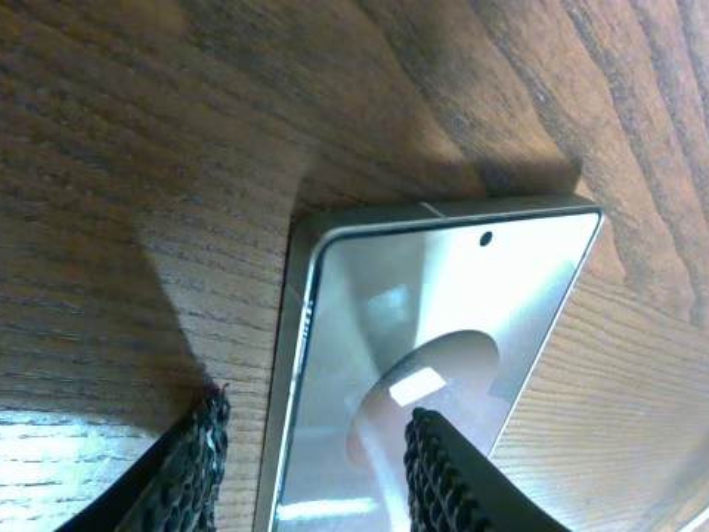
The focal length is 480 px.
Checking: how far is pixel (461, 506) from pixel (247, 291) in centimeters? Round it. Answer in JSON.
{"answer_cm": 5}
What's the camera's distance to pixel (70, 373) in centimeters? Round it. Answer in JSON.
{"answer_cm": 7}
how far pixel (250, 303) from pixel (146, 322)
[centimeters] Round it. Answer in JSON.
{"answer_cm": 2}
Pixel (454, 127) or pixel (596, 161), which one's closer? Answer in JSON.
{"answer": "pixel (454, 127)"}
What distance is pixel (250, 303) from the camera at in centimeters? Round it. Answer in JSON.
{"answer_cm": 9}
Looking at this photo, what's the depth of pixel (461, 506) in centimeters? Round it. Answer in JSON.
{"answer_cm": 7}
